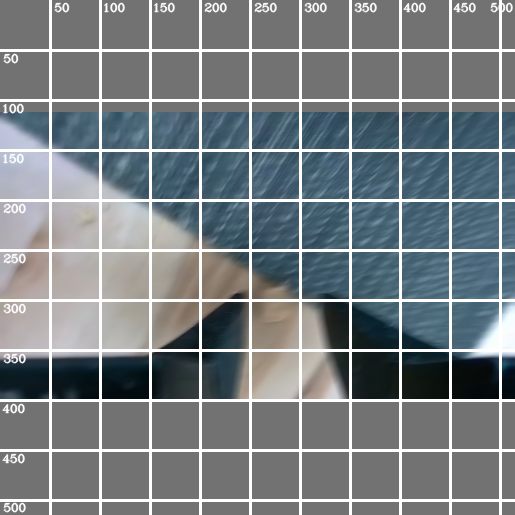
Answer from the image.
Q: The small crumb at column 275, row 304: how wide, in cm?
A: A gripper closing on the small crumb at column 275, row 304 needs an opening of about 1.5cm.
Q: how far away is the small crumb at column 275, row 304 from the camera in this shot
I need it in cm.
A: The camera is separated from the small crumb at column 275, row 304 by 13.3cm.
